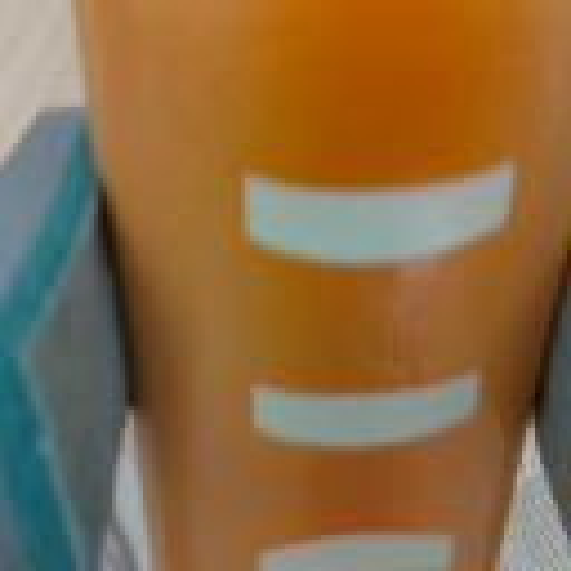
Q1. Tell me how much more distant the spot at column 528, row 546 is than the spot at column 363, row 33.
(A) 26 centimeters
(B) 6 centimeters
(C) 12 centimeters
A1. C

